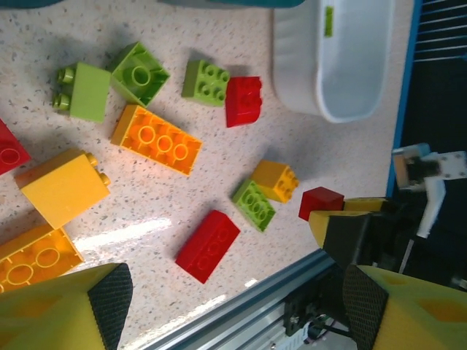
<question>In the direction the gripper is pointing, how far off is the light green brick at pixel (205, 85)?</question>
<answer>170 mm</answer>
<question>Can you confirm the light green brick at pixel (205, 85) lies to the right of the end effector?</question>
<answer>no</answer>
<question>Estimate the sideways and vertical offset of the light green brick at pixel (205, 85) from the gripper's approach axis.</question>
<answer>left 27 mm / up 32 mm</answer>
